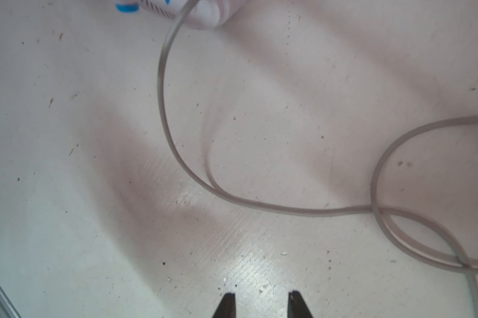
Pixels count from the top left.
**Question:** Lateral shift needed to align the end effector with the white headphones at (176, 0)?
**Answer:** 5.0 centimetres to the left.

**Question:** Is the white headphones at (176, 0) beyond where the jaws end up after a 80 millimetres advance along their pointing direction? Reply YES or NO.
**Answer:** YES

